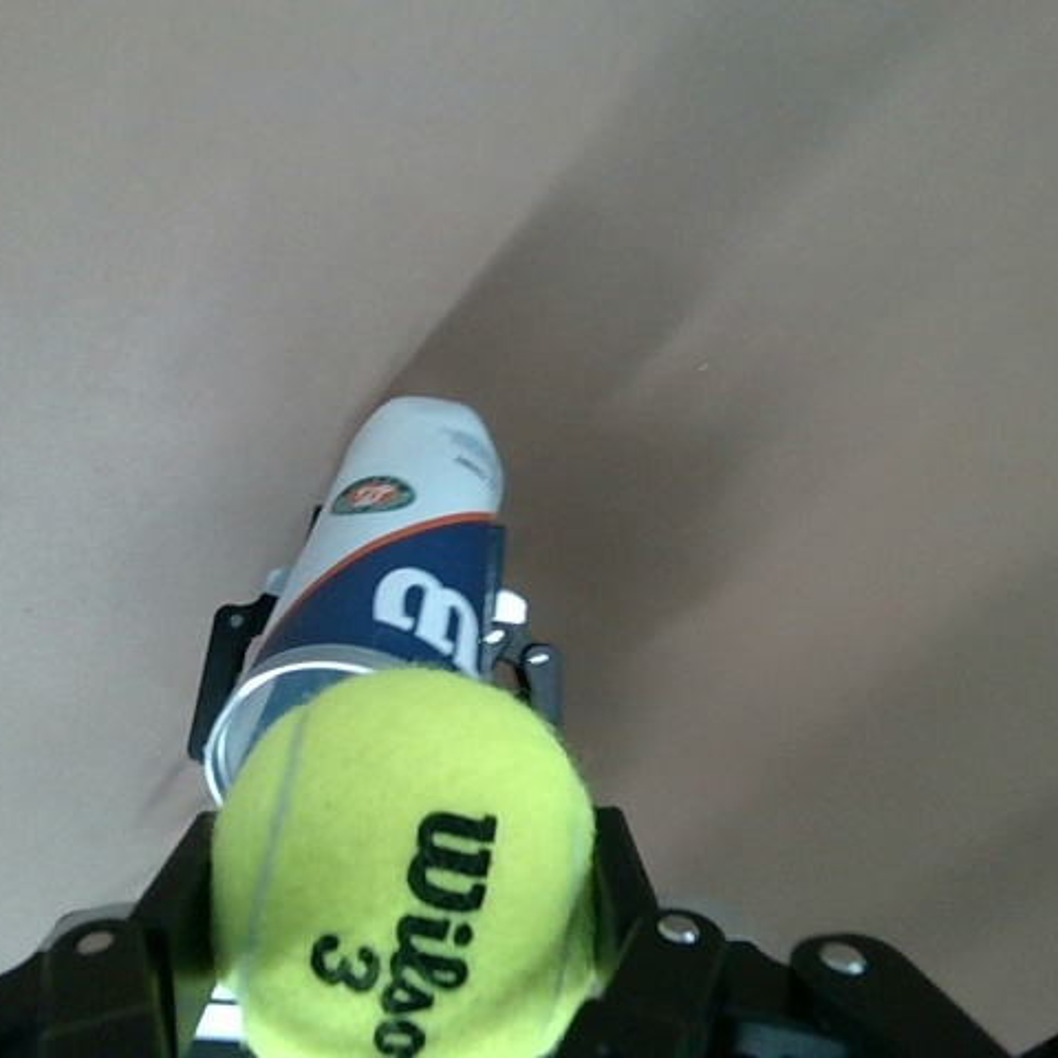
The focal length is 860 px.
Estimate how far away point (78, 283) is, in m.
0.357
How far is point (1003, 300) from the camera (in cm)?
37.5
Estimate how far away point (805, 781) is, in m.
0.522
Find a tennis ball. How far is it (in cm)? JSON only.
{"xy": [404, 838], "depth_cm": 12.0}
